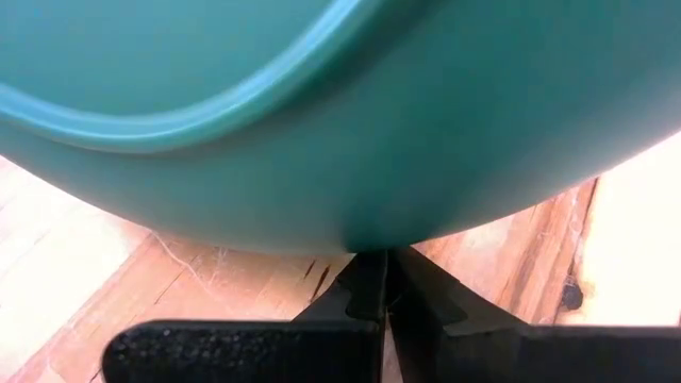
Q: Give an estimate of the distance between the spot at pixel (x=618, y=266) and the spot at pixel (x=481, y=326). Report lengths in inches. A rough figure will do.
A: Roughly 5 inches in a straight line.
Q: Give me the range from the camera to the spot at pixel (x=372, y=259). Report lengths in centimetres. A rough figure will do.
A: Depth: 9 centimetres.
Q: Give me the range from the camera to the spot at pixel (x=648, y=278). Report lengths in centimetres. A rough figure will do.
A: Close to 14 centimetres.
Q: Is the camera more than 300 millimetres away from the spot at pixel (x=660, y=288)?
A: no
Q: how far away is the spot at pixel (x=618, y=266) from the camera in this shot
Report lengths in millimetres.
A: The spot at pixel (x=618, y=266) sits about 141 millimetres away.
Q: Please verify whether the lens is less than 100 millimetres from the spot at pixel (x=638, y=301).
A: no
